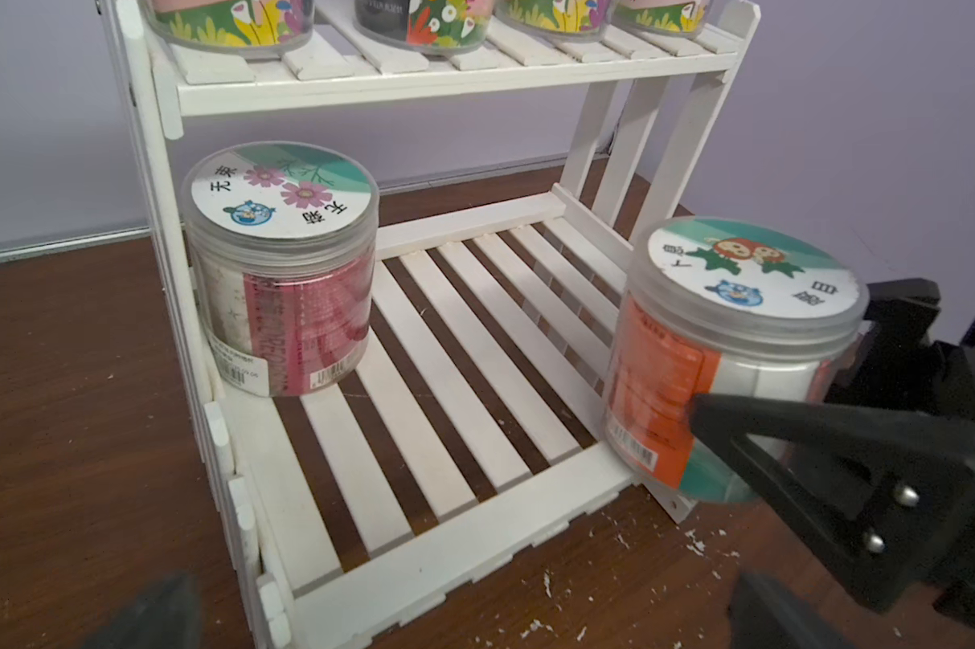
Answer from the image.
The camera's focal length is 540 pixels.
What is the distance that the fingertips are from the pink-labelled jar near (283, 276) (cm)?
15.0 centimetres

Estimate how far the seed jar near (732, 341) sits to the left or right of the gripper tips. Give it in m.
right by 0.101 metres

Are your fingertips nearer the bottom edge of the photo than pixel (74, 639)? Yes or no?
no

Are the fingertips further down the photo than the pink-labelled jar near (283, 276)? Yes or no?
yes

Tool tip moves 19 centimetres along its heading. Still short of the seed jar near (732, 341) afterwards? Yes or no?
no

